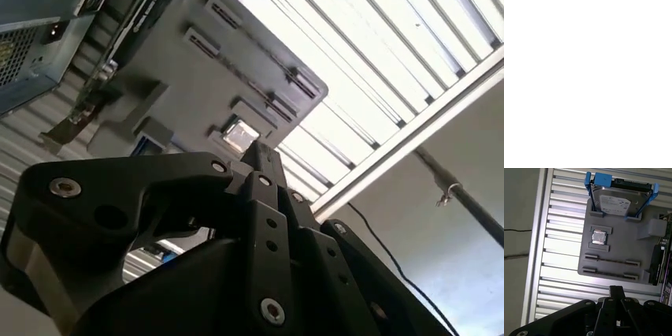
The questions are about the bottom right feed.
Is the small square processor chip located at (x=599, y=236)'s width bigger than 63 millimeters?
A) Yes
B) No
B
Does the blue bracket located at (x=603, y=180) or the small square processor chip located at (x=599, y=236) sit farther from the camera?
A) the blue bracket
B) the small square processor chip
B
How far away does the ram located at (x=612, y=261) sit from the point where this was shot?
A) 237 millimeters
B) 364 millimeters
B
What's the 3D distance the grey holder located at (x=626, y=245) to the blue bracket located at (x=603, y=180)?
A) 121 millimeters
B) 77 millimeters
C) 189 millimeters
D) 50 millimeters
C
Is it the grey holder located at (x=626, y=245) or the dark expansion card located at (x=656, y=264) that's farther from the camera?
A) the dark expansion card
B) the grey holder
B
